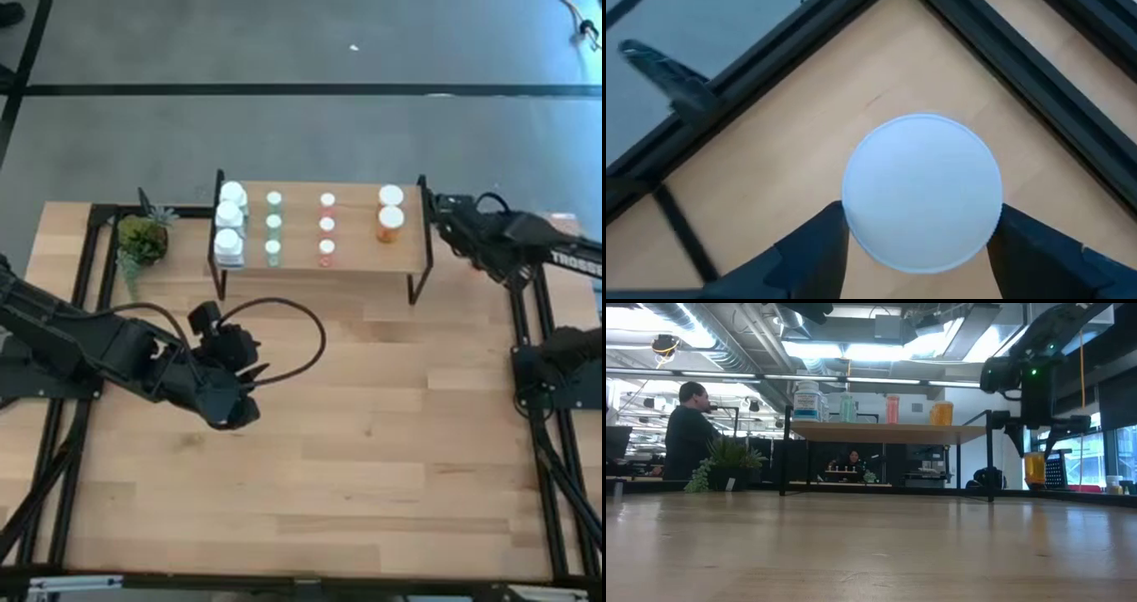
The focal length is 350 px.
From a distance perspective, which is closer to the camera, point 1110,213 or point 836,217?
point 836,217

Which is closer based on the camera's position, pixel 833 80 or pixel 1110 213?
pixel 1110 213

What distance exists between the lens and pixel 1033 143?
0.626 ft

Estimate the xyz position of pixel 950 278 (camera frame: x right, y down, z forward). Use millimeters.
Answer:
(44, 71, 188)

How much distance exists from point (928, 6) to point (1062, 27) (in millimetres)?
80

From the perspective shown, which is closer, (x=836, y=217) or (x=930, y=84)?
(x=836, y=217)

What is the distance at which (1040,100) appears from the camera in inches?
6.94

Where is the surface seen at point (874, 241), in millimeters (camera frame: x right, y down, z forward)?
(1, 25, 96)

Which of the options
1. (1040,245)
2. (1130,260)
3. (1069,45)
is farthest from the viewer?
(1069,45)

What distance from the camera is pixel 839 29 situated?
0.23 metres

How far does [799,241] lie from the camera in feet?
0.25

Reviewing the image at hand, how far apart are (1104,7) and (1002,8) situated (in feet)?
0.18

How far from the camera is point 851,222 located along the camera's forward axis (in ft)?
0.32

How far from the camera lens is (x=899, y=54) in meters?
0.22

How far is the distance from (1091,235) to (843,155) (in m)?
0.14

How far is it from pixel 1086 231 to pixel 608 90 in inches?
53.33

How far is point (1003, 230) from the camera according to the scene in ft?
0.31

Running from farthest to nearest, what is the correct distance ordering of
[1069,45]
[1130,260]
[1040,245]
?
1. [1069,45]
2. [1130,260]
3. [1040,245]

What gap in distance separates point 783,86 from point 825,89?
30 millimetres

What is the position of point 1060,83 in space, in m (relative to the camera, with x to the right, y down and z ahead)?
(0.098, -0.034, 0.174)

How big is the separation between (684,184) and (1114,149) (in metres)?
0.26

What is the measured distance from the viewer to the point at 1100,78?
0.19 m

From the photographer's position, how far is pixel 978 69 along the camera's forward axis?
205mm
